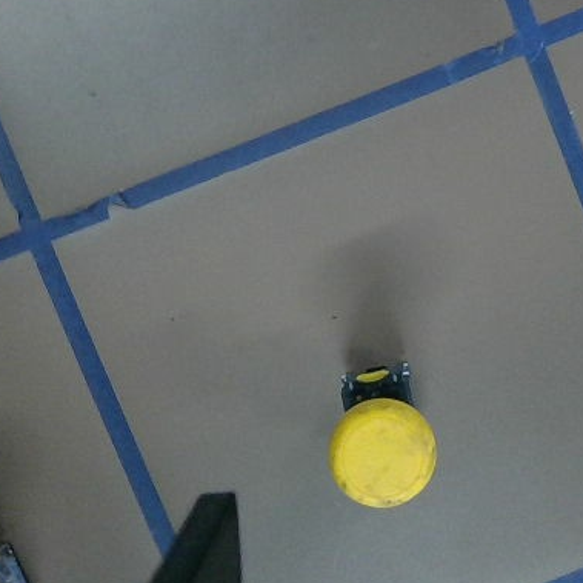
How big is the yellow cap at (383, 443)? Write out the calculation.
Real span ≈ 3.8 cm
Opposite edges: (383, 399), (383, 506)
Span in the image = 506 - 399 = 107 px
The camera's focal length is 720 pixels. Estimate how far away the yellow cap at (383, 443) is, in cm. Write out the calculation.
Distance from the camera = focal length * real span / span in the image = 720 * 3.8 / 107 = 25.6 cm
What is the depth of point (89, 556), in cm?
32.8
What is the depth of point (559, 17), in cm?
32.0
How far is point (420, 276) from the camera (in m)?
0.324
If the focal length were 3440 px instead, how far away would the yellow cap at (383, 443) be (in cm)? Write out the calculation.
Distance from the camera = focal length * real span / span in the image = 3440 * 3.8 / 107 = 122.2 cm
